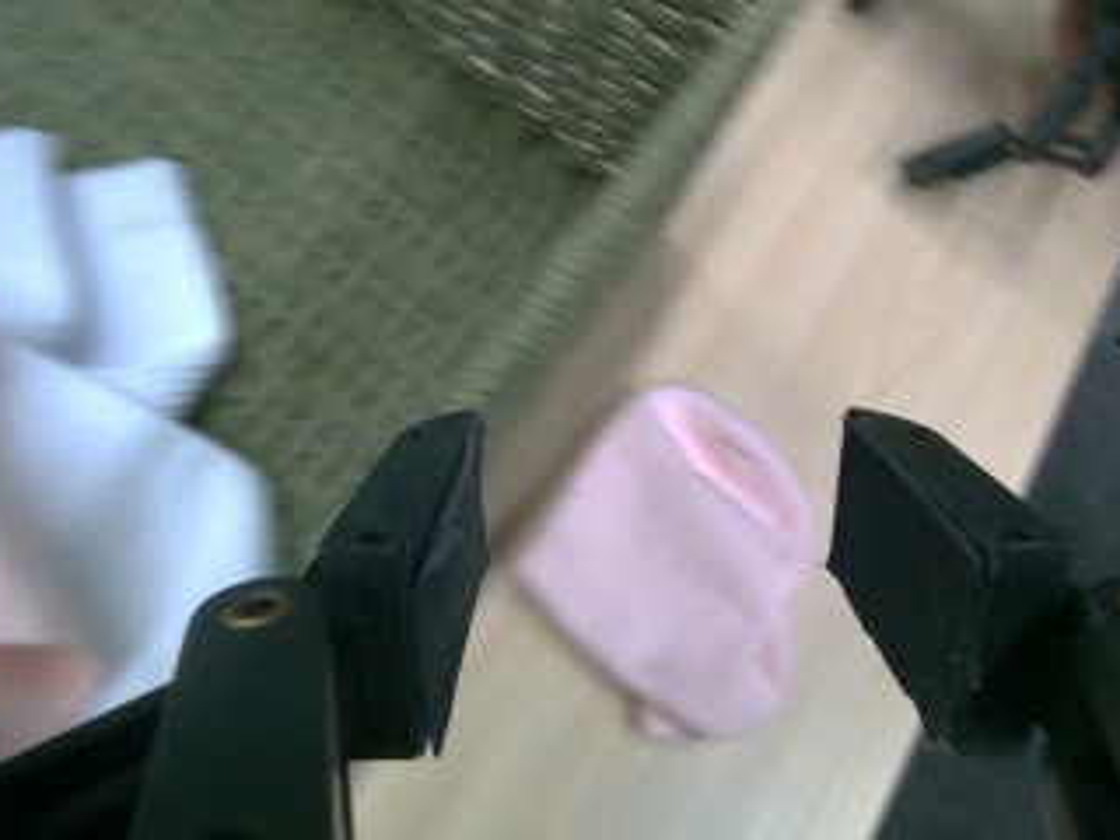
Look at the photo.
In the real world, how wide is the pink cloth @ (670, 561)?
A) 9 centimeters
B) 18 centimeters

A

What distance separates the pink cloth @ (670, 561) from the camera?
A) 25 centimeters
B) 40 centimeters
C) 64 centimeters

A

